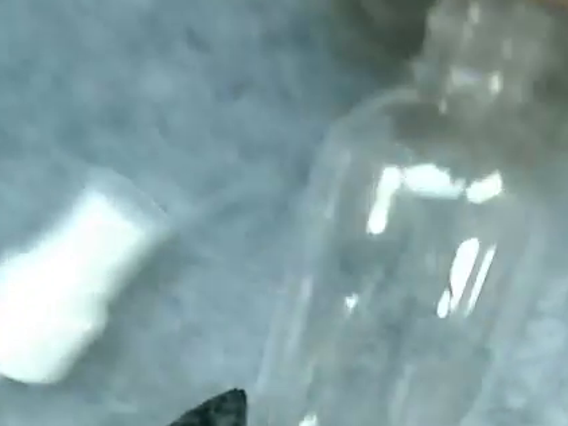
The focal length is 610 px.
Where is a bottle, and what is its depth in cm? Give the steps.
Pixel: (409, 283)
Opposite edges: (288, 276), (508, 336)
Size in the image = sqrt((508 - 288)**2 + (336 - 276)**2) = 228 px
Actual size ~ 5.0 cm
Distance = focal length * actual size / size in the image = 610 * 5.0 / 228 = 13.4 cm
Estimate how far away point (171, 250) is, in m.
0.13
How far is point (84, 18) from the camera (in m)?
0.11
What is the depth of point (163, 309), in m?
0.13
